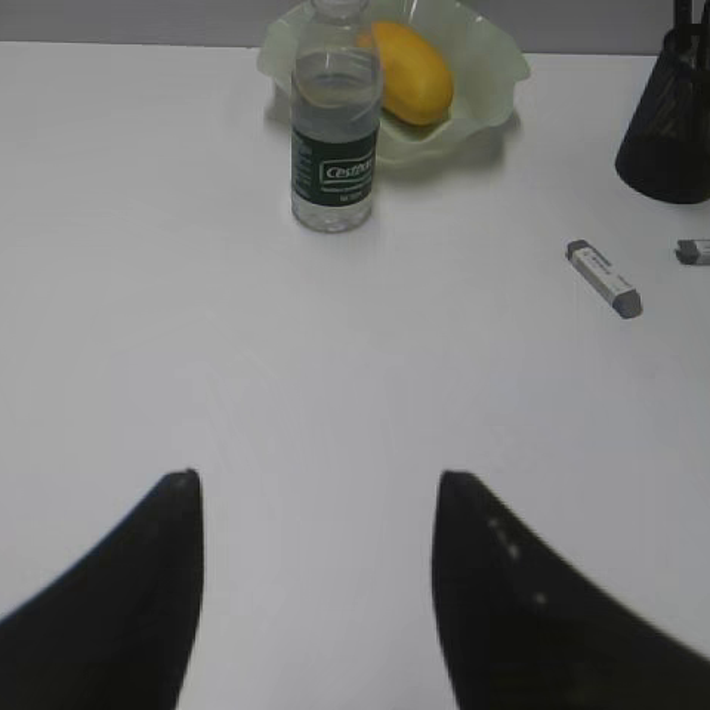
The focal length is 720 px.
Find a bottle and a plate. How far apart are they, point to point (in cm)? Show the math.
Bottle: pixel (333, 142), depth: about 46.3 cm
Plate: pixel (493, 105), depth: about 57.2 cm
Gap in the image plane: about 14.1 cm
Depth gap = 57.2 - 46.3 = 10.9 cm
Distance = sqrt(gap in the image plane^2 + depth gap^2) = sqrt(14.1^2 + 10.9^2) = 17.8 cm
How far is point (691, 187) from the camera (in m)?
0.537
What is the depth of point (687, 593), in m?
0.352
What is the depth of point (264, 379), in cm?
43.0
